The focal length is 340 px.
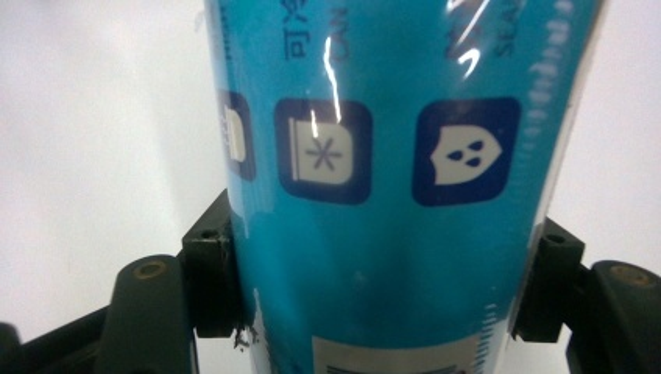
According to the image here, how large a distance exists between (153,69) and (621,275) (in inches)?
8.03

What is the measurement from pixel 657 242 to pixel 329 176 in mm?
248

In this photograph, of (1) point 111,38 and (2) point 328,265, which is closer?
(2) point 328,265

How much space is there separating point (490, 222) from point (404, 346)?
2.7cm

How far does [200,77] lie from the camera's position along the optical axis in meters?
0.18

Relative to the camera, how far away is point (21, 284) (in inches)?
6.61

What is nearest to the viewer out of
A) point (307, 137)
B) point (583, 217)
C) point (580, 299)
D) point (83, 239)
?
point (307, 137)

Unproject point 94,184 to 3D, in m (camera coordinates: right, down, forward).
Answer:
(-0.121, -0.001, 0.173)

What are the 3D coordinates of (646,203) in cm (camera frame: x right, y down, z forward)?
(18.9, 1.0, 20.1)

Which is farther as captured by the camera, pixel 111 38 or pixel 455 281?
pixel 111 38

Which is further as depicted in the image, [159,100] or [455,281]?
[159,100]

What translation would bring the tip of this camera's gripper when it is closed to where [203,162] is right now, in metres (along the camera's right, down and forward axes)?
(-0.076, -0.019, 0.066)

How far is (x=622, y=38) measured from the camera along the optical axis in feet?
0.67

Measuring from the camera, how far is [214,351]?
0.574 ft

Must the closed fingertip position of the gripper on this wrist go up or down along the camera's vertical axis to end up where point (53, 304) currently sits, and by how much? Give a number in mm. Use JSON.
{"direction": "down", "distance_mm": 53}

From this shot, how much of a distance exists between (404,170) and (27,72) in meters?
0.21

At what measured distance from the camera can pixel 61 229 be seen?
171 millimetres

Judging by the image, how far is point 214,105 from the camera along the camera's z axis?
7.11 inches

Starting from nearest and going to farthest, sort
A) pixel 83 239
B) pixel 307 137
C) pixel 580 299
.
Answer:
pixel 307 137
pixel 580 299
pixel 83 239

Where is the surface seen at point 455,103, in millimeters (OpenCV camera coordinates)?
(17, -11, 47)

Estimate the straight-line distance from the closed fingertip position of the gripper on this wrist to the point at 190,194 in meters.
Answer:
0.10

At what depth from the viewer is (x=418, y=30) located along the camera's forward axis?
0.142ft

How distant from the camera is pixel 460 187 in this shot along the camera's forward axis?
0.168 ft

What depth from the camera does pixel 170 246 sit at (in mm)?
175

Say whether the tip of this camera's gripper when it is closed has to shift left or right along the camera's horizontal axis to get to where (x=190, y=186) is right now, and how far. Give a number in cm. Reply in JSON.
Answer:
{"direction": "left", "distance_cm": 8.2}

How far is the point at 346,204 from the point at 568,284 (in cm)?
5.7

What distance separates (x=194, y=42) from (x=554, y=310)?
19.3 cm
